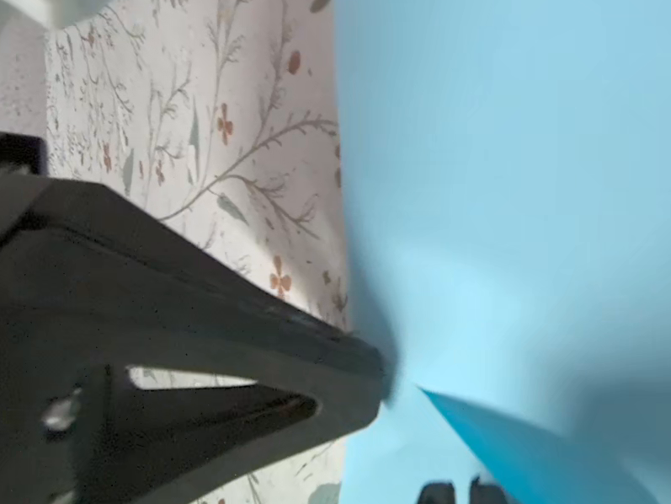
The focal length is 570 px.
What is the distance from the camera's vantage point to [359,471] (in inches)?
6.24

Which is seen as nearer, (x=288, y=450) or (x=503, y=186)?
(x=503, y=186)

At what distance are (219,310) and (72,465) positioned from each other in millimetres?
37

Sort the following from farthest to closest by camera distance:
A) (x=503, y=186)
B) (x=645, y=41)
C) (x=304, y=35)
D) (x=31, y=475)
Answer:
(x=304, y=35) → (x=31, y=475) → (x=503, y=186) → (x=645, y=41)

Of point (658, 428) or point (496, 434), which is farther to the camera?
point (496, 434)

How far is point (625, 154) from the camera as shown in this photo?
0.258ft

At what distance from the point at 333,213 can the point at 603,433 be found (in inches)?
3.56

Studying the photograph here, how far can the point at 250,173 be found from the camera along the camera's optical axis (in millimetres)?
203

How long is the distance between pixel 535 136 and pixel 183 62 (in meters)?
0.193

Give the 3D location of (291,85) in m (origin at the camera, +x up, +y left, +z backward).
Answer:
(0.046, 0.011, -0.171)

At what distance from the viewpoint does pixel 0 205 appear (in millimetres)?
127

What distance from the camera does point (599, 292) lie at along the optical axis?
86 mm

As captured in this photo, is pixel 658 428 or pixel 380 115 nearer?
pixel 658 428

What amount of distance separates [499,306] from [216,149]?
0.151 m

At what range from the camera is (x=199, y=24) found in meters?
0.230

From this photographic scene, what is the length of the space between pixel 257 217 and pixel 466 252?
0.105m

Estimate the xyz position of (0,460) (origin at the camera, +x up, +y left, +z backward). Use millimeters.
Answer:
(-33, 56, -118)

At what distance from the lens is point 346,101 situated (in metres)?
0.145

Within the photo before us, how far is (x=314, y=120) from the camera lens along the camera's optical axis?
0.531 ft

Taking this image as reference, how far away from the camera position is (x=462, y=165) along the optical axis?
0.110m

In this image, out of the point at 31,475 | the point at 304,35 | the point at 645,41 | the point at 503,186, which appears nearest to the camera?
the point at 645,41

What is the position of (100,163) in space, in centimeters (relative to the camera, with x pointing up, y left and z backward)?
(5.6, 14.4, -40.3)

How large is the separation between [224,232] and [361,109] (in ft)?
0.344
